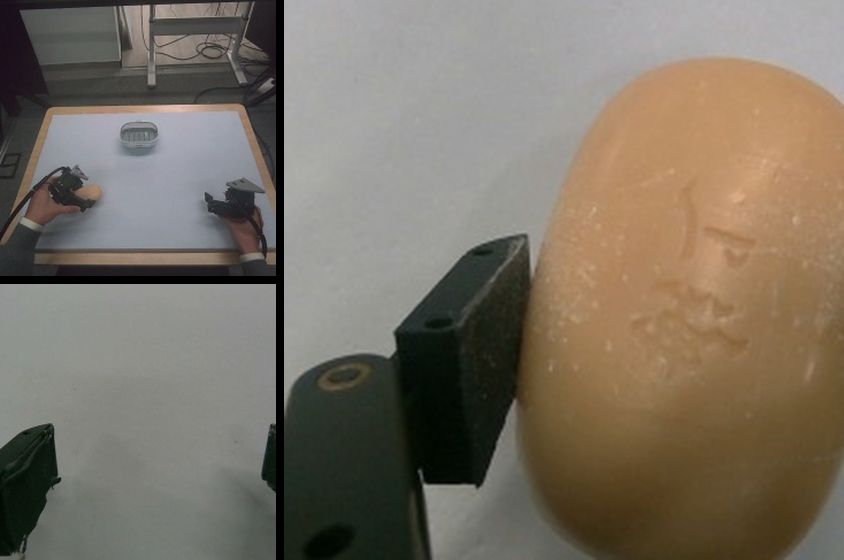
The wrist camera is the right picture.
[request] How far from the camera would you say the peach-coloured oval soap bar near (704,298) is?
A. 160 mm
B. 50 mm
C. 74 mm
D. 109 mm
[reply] C
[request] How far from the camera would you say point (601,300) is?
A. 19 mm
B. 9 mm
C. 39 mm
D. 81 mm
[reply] D
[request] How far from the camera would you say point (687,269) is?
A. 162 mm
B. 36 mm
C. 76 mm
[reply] C
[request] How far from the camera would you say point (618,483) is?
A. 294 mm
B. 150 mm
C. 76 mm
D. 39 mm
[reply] C
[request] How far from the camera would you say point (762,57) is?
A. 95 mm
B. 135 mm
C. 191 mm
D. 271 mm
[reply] B
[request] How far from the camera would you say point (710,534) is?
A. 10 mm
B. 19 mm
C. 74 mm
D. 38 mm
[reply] C
